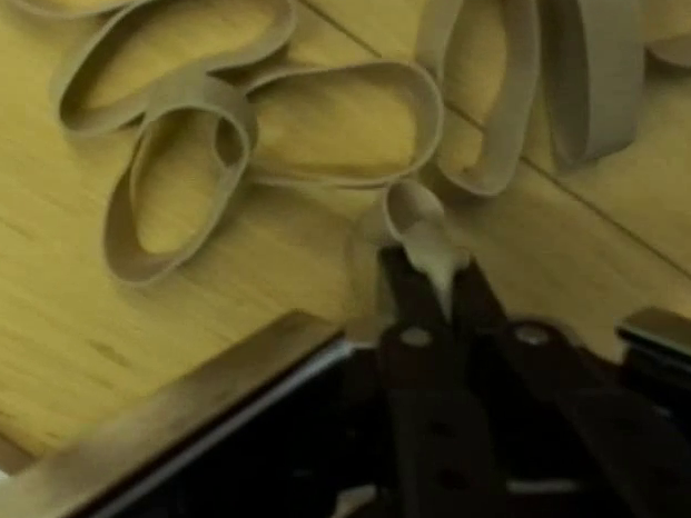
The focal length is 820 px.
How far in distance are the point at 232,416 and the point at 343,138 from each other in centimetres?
9.9

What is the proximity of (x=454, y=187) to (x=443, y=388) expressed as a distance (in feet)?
0.327

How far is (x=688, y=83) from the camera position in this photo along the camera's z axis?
207 mm

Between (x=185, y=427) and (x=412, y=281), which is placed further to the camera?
(x=412, y=281)

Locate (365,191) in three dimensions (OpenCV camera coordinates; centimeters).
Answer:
(0.5, -1.6, 19.8)

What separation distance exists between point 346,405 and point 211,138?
3.30 inches

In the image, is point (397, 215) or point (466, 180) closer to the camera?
point (397, 215)

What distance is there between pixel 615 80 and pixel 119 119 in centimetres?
10.8

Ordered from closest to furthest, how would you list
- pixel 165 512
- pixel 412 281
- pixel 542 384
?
pixel 165 512, pixel 542 384, pixel 412 281

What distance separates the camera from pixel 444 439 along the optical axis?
9.6 centimetres

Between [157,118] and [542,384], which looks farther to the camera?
[157,118]

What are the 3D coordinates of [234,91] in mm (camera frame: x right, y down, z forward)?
(-24, -37, 175)

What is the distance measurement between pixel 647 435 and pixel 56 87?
5.12 inches

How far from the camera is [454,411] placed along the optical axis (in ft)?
0.334

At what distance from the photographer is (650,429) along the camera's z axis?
0.099m

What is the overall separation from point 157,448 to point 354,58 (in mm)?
112

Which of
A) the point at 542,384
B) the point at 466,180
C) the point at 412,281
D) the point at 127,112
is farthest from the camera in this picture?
the point at 466,180

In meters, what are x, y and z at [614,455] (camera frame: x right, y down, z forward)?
(0.030, 0.022, 0.094)

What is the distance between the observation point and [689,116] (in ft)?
0.691

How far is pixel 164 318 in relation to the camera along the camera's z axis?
0.199 metres

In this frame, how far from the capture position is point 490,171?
0.664ft

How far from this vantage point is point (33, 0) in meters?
0.160

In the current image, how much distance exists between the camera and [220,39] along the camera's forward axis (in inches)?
6.84
